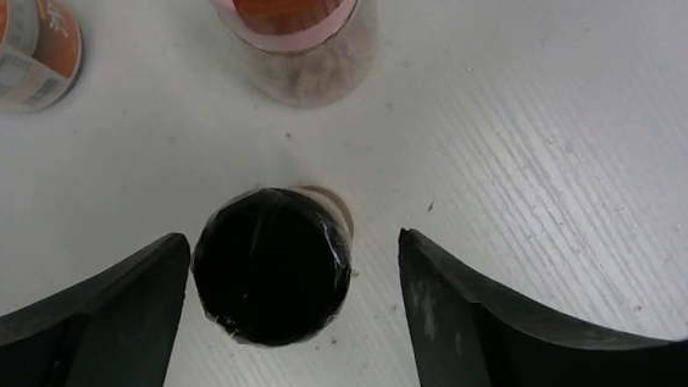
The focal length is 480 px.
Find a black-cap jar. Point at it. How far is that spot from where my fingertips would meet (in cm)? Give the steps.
Where the fingertips would meet: at (292, 241), depth: about 14.9 cm
Black-cap jar: at (272, 265), depth: about 12.0 cm
Ahead = object depth - fingertip depth = 12.0 - 14.9 = -2.9 cm
Right of the fingertips: about -0.4 cm
Down from the fingertips: about 0.2 cm
Distance = sqrt(ahead^2 + right^2 + down^2) = sqrt((-2.9)^2 + (-0.4)^2 + 0.2^2) = 2.9 cm
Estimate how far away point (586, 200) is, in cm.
21.0
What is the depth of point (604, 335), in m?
0.069
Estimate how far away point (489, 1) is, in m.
0.214
